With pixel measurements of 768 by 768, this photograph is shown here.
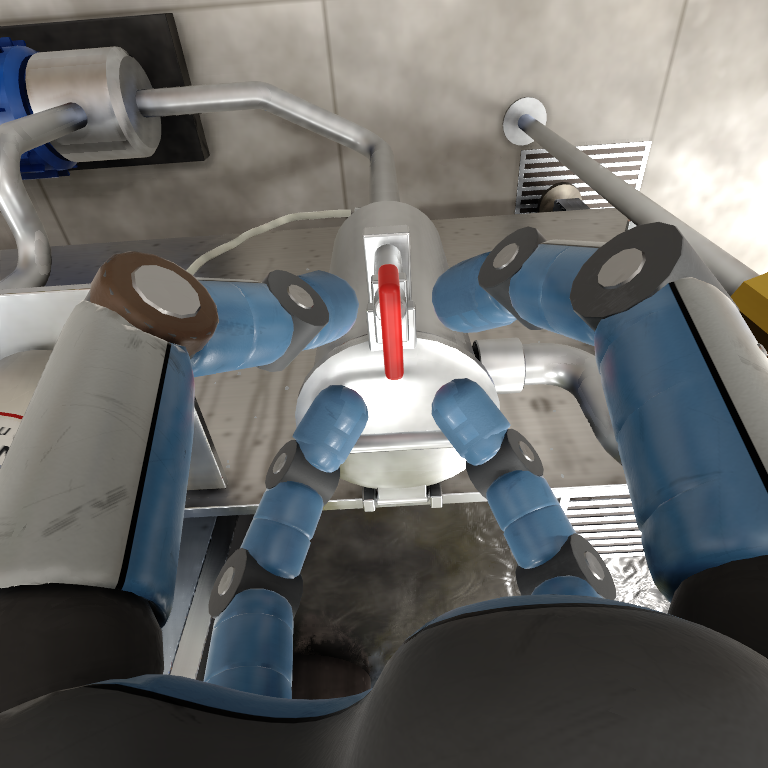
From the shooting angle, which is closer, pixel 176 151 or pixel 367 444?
pixel 367 444

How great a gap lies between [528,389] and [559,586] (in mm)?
342

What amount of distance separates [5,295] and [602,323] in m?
0.328

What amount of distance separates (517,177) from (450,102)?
7.72 inches

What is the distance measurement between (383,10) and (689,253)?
0.943 metres

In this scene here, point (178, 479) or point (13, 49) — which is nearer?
point (178, 479)

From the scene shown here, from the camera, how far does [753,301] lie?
13.37 inches

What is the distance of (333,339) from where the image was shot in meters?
0.151

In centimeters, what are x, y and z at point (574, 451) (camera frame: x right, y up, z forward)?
(15.6, -5.5, 39.9)

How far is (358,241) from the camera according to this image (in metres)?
0.372

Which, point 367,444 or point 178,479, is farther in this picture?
point 367,444

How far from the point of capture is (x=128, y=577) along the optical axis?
0.181 ft

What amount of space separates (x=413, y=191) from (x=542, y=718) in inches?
41.17

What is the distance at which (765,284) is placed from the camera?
34.0cm

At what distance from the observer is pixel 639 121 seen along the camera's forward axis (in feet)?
3.009

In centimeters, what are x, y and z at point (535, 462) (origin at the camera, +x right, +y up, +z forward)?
(5.3, -2.8, 17.1)

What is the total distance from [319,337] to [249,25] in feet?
3.030

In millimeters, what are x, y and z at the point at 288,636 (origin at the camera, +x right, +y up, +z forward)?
(-27, -72, 139)

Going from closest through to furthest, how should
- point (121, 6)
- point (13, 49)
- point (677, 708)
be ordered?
1. point (677, 708)
2. point (13, 49)
3. point (121, 6)

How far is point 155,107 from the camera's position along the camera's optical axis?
750 millimetres

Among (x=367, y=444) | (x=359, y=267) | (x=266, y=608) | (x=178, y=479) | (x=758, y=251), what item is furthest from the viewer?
(x=758, y=251)

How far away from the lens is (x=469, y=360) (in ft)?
0.823

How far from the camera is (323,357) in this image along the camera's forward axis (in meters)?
0.255
